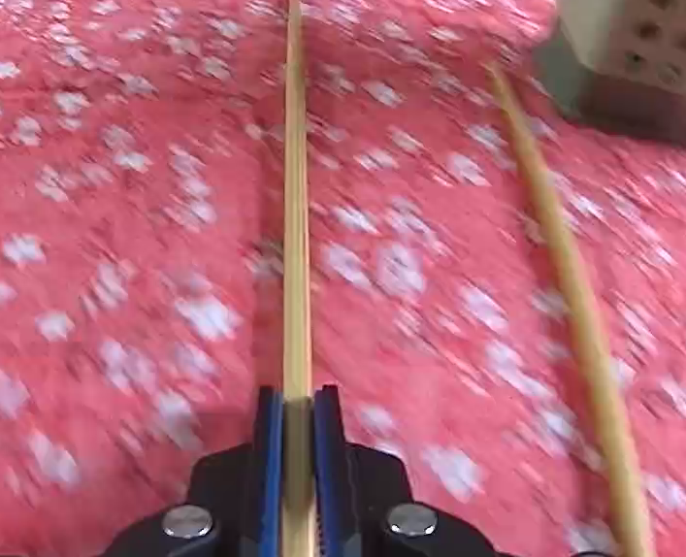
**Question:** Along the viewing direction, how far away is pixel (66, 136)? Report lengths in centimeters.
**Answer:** 17.0 centimeters

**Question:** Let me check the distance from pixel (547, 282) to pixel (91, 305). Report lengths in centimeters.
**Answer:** 12.1 centimeters

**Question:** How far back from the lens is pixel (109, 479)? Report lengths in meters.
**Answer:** 0.114 meters

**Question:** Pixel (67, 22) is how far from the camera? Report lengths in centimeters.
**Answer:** 20.9 centimeters

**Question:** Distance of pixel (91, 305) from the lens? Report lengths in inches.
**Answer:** 5.4 inches

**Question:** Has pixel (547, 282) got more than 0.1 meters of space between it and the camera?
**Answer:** Yep

